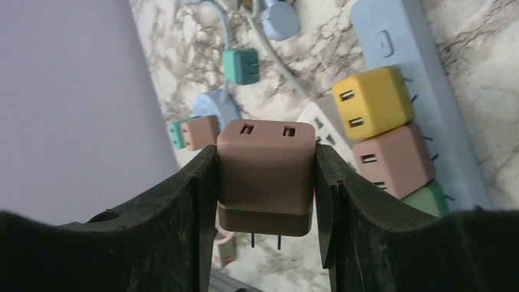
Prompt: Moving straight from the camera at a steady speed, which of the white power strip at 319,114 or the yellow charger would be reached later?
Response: The white power strip.

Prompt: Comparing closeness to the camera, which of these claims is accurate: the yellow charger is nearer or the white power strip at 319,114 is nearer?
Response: The yellow charger is nearer.

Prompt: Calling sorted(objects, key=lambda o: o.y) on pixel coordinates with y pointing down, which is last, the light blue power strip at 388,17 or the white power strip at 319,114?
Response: The white power strip.

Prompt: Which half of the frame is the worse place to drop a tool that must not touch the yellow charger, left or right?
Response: Right.

